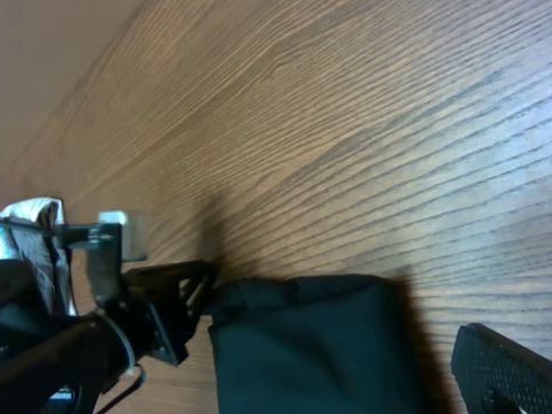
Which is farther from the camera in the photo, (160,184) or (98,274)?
(160,184)

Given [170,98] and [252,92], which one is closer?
[252,92]

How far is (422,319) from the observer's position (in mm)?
260

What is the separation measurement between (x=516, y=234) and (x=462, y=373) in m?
0.162

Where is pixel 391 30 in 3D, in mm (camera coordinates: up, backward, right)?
(123, -256, 80)

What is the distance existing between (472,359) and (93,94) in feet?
1.922

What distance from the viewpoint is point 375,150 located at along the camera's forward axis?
0.272 m

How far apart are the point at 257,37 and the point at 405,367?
11.48 inches

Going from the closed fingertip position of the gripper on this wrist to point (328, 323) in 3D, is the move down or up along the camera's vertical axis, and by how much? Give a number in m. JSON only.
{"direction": "down", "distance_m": 0.050}

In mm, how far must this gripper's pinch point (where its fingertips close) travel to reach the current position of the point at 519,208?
191

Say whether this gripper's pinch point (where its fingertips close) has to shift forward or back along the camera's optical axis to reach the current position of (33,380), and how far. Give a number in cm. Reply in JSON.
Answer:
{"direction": "back", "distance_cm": 2.6}

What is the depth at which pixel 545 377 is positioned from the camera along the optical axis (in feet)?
0.211

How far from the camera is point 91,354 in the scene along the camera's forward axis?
0.089 metres

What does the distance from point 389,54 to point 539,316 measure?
192 millimetres

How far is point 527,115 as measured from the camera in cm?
21.1

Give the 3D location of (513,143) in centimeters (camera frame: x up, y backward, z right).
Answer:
(3.8, -21.6, 14.0)

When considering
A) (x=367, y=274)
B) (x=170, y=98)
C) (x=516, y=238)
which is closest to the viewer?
(x=516, y=238)

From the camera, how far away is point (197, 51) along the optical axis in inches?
15.25

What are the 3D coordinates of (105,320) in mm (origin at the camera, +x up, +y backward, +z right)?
(-86, -283, -129)

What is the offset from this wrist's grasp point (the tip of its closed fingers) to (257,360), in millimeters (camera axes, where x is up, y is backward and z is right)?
(-91, -210, -16)

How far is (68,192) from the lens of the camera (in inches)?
24.74

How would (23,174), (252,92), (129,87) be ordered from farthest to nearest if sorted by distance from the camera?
1. (23,174)
2. (129,87)
3. (252,92)

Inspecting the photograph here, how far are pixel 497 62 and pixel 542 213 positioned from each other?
3.62 inches

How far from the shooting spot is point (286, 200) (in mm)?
329

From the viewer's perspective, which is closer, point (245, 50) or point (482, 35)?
point (482, 35)

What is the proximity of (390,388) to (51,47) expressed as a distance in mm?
531

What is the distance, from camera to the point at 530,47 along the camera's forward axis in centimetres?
20.6
